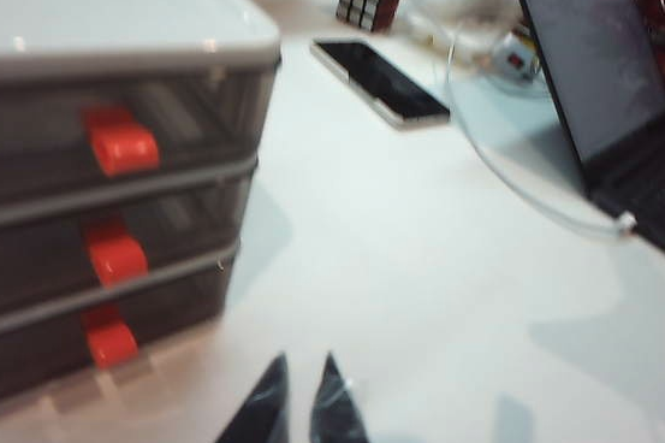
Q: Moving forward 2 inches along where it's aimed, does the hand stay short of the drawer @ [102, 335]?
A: Yes.
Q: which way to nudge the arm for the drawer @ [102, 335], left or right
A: Left.
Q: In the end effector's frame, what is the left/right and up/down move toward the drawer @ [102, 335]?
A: Left by 4.0 inches, then down by 3.9 inches.
